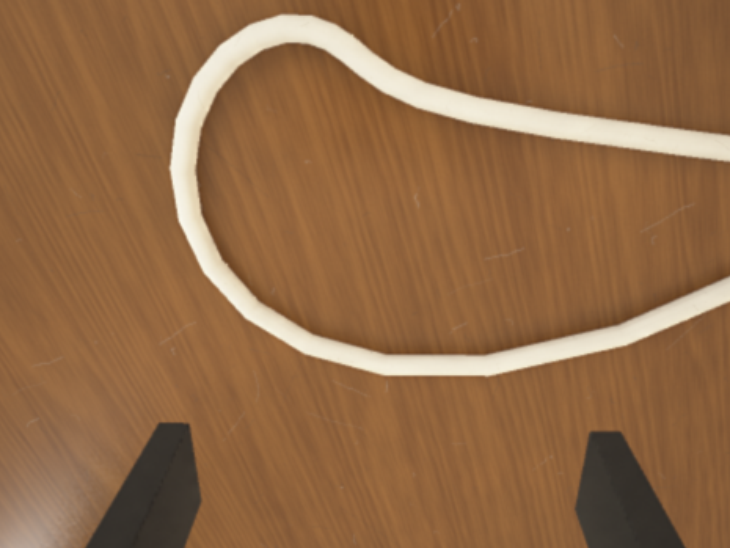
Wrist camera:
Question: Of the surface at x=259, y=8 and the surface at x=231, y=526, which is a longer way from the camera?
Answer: The surface at x=231, y=526.

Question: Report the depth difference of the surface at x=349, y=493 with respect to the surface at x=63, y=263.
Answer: ~43 mm.

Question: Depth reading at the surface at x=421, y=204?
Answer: ~187 mm.

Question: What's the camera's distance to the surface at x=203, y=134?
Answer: ~180 mm.

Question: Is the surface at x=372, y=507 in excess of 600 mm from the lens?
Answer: No.

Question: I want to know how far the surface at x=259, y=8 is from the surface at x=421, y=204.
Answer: ~70 mm.

